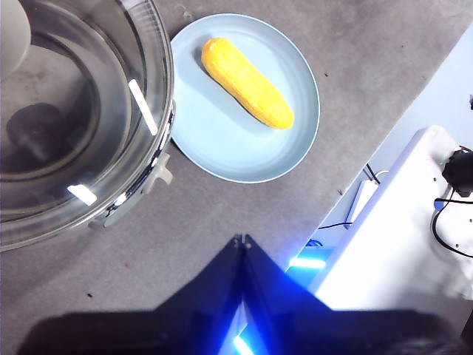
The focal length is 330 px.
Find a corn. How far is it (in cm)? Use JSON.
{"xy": [247, 80], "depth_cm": 38.5}
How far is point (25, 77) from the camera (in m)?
0.319
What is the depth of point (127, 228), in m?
0.352
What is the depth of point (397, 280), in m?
0.474
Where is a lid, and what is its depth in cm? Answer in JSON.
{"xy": [74, 111], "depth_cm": 32.4}
